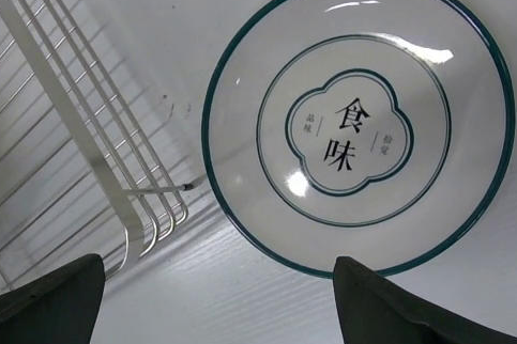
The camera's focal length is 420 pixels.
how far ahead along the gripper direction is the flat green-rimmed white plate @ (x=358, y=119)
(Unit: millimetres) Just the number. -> 129
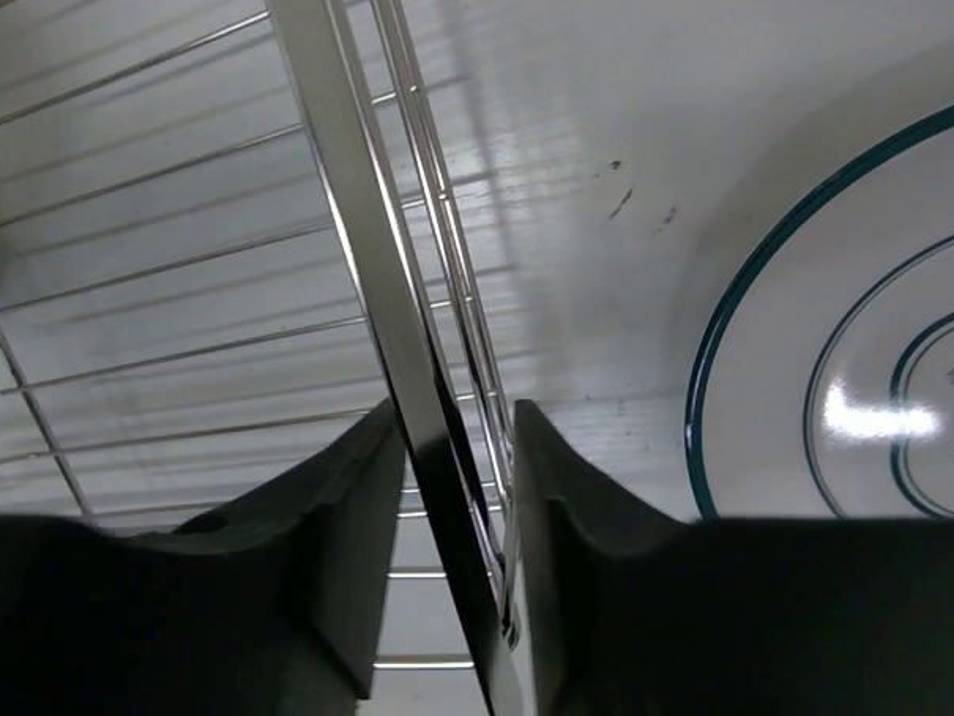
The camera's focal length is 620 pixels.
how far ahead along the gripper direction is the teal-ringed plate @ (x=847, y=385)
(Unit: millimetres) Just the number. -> 22
